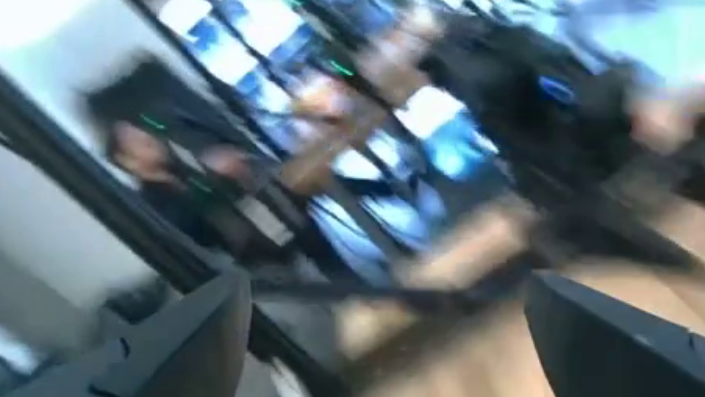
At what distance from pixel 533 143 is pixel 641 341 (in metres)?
0.314

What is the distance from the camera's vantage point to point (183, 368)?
0.231 ft

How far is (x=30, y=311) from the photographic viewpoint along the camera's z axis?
11.682 ft

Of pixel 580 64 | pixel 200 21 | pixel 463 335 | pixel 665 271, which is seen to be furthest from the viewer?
pixel 200 21

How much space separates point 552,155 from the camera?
14.05 inches

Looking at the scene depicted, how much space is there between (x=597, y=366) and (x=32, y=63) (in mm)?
3598

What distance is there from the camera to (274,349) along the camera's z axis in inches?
23.22

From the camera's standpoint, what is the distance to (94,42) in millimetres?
3047

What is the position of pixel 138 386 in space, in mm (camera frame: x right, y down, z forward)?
(-25, 22, 60)

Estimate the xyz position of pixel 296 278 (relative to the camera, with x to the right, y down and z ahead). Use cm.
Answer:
(-6.2, 8.8, 56.0)

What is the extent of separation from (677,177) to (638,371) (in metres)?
0.321

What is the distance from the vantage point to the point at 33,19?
2.948 metres

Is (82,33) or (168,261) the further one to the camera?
(82,33)

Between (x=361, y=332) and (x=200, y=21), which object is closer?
(x=361, y=332)

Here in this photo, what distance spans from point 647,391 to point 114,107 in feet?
10.173

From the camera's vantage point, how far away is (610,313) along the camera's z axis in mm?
83

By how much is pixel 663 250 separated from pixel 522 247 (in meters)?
0.293

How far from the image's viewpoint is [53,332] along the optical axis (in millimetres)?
3596

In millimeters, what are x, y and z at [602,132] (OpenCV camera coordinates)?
(165, -44, 335)

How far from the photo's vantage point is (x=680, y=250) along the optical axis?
29.8 cm

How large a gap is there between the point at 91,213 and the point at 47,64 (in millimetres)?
3084

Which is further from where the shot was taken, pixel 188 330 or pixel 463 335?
pixel 463 335

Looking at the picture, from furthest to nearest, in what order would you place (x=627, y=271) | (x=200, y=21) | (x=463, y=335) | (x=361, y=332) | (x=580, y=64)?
(x=200, y=21) → (x=361, y=332) → (x=463, y=335) → (x=627, y=271) → (x=580, y=64)
